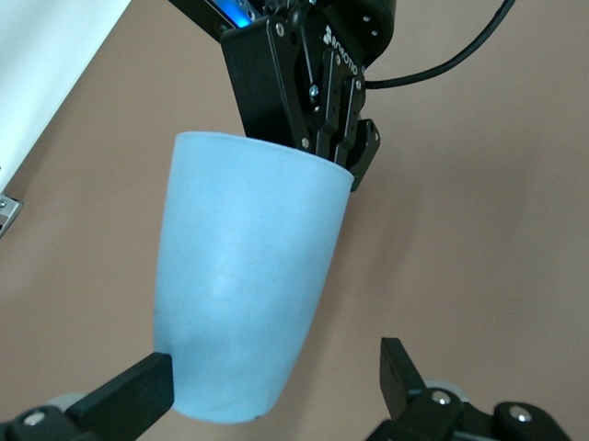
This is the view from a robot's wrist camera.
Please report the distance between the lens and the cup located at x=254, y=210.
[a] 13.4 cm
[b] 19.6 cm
a
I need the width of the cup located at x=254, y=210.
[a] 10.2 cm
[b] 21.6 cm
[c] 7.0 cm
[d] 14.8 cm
c
